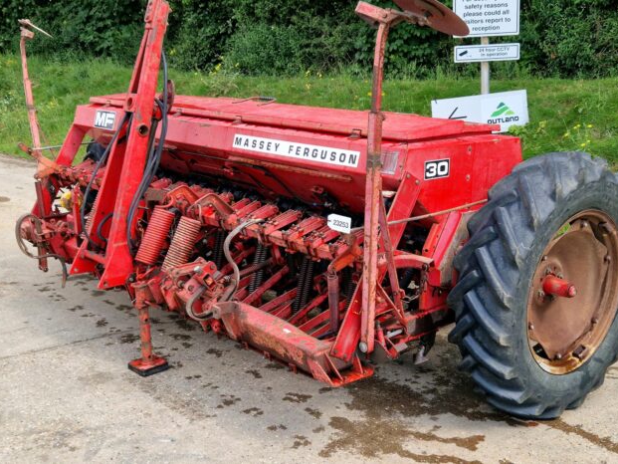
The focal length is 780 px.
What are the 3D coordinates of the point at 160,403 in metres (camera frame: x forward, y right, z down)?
(3.83, -0.73, 0.84)

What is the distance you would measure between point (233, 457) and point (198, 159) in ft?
6.63

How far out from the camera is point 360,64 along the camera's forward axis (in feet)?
40.0

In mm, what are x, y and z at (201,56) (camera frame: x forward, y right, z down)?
(14841, -2036, -3330)

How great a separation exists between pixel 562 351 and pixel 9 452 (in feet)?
8.52

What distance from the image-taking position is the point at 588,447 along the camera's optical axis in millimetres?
3373

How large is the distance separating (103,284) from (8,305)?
1624 millimetres

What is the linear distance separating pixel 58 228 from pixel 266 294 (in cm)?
136

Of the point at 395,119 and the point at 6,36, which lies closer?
the point at 395,119

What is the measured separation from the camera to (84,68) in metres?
15.2

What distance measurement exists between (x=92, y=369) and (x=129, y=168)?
3.70 feet

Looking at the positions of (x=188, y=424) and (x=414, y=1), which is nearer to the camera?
(x=414, y=1)

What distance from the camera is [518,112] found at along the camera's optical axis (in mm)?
7330

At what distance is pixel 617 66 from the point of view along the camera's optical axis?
9.35m

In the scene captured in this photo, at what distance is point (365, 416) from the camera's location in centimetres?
368

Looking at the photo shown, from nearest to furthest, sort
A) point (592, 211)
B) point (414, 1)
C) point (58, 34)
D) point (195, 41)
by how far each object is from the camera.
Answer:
point (414, 1), point (592, 211), point (195, 41), point (58, 34)

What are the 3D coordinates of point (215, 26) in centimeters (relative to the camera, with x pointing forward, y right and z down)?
(1464, -175, -384)

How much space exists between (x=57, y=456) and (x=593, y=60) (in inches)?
328

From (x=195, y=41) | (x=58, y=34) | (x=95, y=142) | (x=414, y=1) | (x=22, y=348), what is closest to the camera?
(x=414, y=1)

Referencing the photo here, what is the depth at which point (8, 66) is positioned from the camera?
16686 millimetres

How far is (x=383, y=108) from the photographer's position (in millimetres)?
9380

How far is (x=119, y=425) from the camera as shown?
3619mm

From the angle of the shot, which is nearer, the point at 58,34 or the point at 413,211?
the point at 413,211
